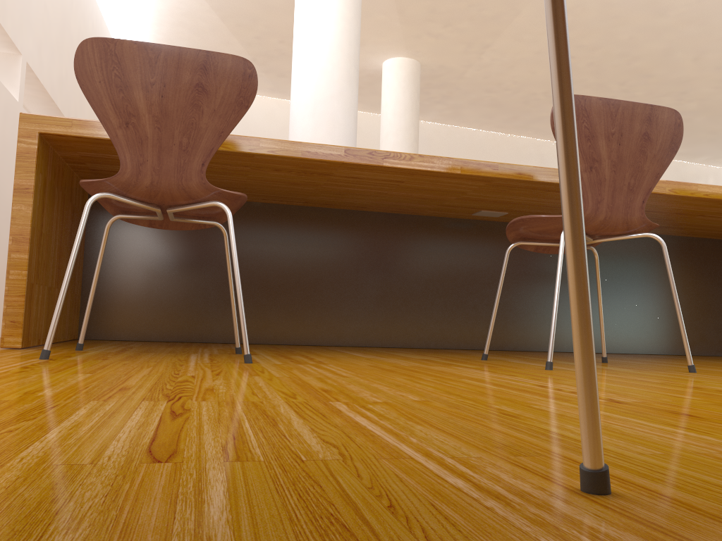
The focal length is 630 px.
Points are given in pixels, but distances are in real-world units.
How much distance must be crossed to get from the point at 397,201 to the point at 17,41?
2.33m

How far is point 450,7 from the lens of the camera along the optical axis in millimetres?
5797

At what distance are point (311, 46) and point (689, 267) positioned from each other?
2438mm

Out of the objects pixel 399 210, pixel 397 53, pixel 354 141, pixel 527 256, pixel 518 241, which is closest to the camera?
pixel 518 241

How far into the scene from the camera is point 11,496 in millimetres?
322

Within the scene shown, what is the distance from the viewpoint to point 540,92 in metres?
7.56

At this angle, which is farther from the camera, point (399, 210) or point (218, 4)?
point (218, 4)

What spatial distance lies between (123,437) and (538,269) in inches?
96.9

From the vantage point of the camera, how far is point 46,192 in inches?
67.9

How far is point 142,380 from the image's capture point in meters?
0.92

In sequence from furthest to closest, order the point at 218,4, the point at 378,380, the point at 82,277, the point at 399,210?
the point at 218,4, the point at 399,210, the point at 82,277, the point at 378,380

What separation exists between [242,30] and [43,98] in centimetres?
281

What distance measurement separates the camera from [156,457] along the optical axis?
1.39 feet

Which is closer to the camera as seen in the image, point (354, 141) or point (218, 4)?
point (354, 141)

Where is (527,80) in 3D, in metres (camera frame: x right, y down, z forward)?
(1.94, -2.21, 7.26)

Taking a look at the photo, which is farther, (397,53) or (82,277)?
(397,53)

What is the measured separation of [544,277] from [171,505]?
8.53 ft

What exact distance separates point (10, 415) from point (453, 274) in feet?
7.22

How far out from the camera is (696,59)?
654 cm

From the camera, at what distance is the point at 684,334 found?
1606mm

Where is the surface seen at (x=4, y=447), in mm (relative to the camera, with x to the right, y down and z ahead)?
(-249, 124, 437)

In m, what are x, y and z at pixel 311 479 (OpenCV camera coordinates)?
(-0.03, 0.13, 0.38)

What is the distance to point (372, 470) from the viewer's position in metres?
0.41
